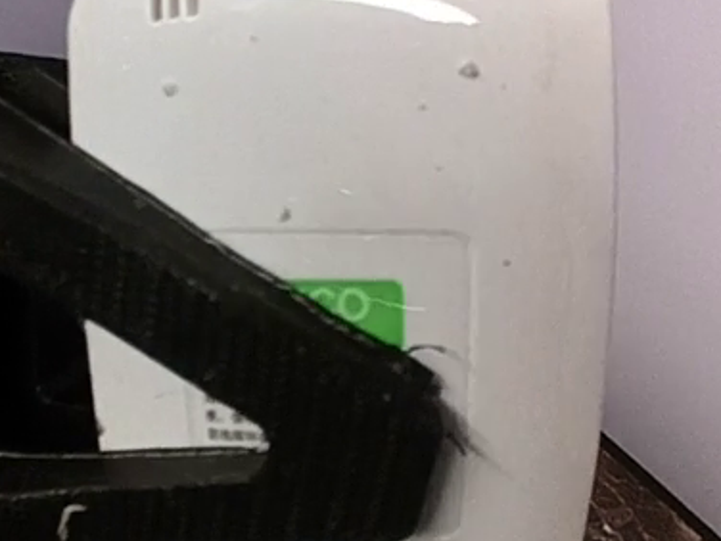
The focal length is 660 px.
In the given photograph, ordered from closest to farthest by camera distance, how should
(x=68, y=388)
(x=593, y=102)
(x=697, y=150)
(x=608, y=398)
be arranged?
(x=593, y=102)
(x=68, y=388)
(x=697, y=150)
(x=608, y=398)

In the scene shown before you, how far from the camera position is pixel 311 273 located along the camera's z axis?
0.198 feet

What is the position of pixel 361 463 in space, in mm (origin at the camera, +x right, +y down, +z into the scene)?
(0, 17, 57)

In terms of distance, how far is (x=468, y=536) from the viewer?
65 millimetres

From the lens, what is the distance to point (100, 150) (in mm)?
63

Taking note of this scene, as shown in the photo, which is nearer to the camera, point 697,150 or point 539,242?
point 539,242

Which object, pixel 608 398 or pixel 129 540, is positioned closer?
pixel 129 540

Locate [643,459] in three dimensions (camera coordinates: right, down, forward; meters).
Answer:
(0.268, 0.176, 0.565)

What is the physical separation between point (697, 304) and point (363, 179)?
0.513m

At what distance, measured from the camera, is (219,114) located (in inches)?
2.34

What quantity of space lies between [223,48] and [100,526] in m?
0.048

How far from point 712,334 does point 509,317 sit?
0.510 meters

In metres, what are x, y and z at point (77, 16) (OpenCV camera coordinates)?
(-0.029, -0.027, 0.061)

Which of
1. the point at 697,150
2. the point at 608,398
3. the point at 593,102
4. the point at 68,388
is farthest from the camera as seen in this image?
the point at 608,398

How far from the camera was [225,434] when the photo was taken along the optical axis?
65 mm

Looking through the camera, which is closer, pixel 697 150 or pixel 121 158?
pixel 121 158

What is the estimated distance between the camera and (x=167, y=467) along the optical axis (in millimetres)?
62

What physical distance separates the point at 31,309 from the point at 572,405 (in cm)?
7.0

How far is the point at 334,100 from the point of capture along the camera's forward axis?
0.188 feet

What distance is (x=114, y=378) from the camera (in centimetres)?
6.7

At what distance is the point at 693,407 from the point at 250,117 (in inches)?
22.07

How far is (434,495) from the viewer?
0.209 ft
